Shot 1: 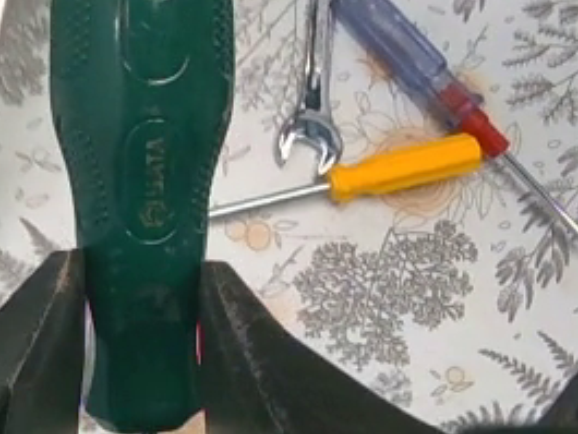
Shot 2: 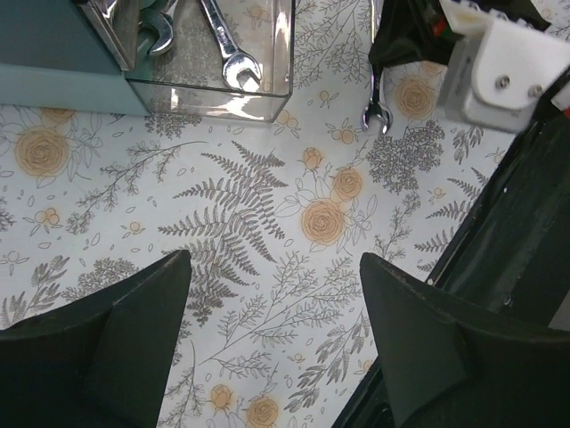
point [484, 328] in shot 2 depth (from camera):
0.070 m
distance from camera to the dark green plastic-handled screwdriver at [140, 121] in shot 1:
0.133 m
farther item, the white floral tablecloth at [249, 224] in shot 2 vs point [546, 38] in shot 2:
The white floral tablecloth at [249, 224] in shot 2
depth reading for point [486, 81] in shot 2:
0.163 m
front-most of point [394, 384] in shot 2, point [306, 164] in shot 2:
Point [394, 384] in shot 2
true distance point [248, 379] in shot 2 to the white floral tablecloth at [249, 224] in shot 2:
0.133 m
